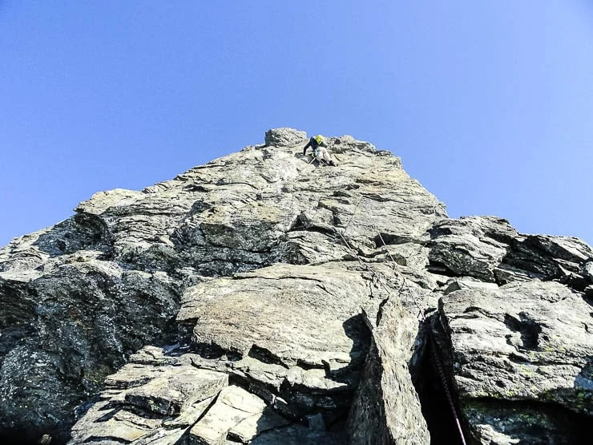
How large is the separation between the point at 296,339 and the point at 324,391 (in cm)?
233

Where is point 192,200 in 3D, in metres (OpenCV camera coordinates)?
(-7.43, -1.55, 26.22)

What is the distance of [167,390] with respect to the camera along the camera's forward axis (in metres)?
10.2

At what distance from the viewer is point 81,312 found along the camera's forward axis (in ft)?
60.0

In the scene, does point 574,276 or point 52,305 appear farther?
point 52,305

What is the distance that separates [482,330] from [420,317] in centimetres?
292

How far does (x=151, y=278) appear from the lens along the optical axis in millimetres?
18609

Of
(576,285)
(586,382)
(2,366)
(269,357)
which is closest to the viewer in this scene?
(586,382)

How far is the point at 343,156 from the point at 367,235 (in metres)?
18.4

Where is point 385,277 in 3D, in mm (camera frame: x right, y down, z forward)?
(4112, 2544, 16859)

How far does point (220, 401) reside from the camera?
33.4 ft

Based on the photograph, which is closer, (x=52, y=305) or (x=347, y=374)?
(x=347, y=374)

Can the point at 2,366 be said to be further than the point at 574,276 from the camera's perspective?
Yes

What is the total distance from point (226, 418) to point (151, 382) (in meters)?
2.87

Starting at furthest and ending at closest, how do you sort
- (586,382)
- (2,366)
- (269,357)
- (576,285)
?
(2,366) > (576,285) > (269,357) > (586,382)

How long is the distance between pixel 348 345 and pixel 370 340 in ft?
2.60

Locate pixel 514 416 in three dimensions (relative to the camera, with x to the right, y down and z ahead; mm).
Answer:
(5429, 4822, 9109)

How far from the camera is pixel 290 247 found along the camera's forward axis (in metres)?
19.8

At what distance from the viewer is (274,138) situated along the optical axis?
44.2 meters

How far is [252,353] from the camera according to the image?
39.4ft

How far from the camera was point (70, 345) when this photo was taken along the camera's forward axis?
18.0 meters

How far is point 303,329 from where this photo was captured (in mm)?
13133

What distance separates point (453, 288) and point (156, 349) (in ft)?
41.9
